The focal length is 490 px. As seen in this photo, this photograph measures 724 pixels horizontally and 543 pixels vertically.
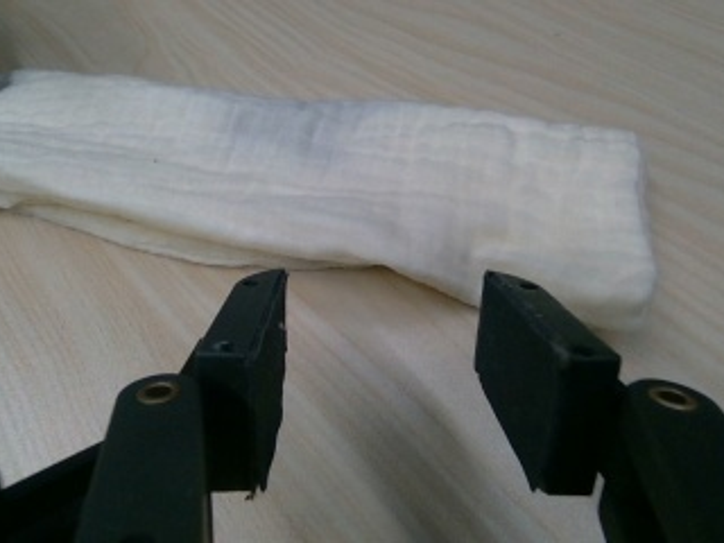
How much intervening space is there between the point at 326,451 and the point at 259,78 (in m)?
0.157

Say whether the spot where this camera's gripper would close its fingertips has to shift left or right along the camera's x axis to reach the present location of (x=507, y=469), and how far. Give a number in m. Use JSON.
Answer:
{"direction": "right", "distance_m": 0.033}

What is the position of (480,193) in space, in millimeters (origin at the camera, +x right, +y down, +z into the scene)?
(37, -25, 158)

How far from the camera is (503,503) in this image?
0.390 ft

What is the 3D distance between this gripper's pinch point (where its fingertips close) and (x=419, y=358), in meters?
0.035

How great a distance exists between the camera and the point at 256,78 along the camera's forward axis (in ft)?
0.684

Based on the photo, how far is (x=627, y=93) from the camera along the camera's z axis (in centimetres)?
19.5

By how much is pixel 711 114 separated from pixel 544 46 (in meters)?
0.069

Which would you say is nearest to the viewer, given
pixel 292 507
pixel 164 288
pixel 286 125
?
pixel 292 507

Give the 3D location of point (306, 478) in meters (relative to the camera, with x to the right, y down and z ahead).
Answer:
(-0.014, 0.052, 0.122)

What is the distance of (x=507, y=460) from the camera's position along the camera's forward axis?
12.4cm

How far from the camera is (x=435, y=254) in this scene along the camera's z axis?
0.492 ft

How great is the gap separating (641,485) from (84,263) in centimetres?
16.2

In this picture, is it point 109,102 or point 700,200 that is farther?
point 109,102

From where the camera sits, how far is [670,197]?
0.167 meters

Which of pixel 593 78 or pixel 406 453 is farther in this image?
pixel 593 78

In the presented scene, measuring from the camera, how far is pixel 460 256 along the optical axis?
5.94 inches

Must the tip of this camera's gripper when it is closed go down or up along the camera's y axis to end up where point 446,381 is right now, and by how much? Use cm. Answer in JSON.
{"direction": "down", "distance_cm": 2.3}

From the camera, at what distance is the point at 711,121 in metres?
0.185

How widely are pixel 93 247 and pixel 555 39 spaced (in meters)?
0.204

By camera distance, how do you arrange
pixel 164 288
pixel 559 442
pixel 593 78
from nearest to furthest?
pixel 559 442 < pixel 164 288 < pixel 593 78

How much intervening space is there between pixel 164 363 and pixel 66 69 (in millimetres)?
164

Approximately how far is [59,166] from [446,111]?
0.139 m

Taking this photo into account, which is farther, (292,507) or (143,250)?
(143,250)

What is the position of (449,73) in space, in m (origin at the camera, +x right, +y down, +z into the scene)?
(0.036, -0.082, 0.206)

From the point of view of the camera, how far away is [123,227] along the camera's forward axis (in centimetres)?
16.5

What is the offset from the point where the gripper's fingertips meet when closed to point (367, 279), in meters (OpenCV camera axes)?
(-0.001, -0.004, 0.041)
